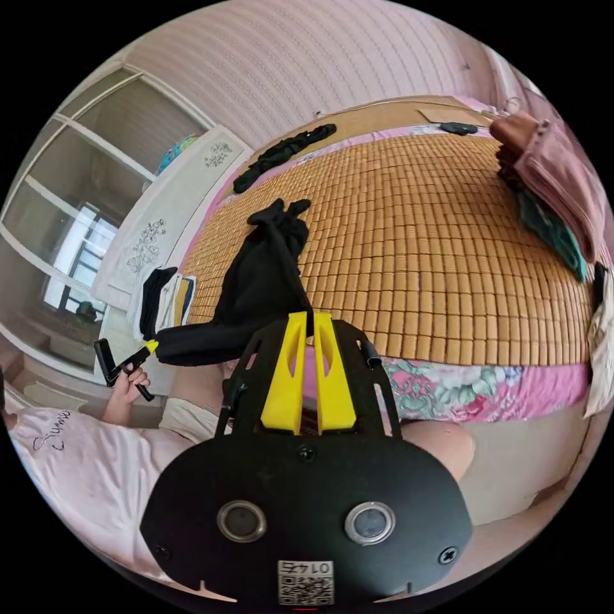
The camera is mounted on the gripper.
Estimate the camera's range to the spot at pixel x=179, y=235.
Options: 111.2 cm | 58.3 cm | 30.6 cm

111.2 cm

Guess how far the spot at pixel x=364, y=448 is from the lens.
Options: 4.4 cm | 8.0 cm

4.4 cm

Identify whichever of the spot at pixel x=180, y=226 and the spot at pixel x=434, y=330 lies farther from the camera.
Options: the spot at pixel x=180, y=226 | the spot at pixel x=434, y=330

the spot at pixel x=180, y=226

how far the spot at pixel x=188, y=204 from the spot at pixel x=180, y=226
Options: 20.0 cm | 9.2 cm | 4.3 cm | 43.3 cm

20.0 cm

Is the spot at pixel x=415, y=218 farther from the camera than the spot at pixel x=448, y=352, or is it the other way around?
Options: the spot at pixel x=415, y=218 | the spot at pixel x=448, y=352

the spot at pixel x=415, y=218

